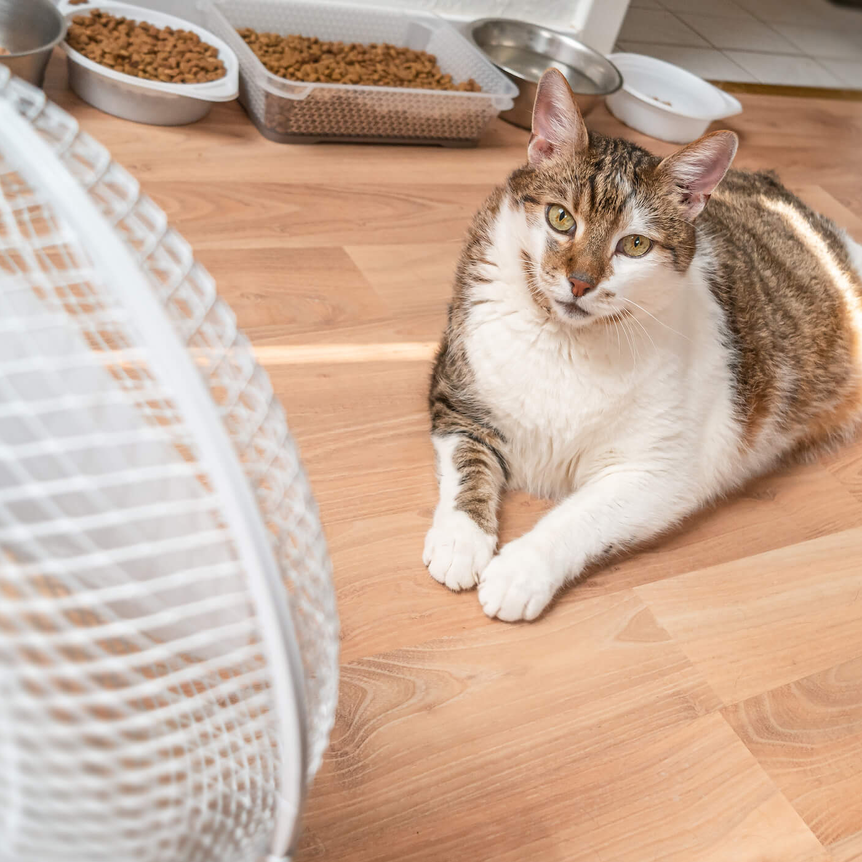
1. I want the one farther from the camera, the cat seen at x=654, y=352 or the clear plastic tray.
clear plastic tray
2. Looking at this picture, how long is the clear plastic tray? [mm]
289
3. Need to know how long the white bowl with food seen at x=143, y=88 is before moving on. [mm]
149
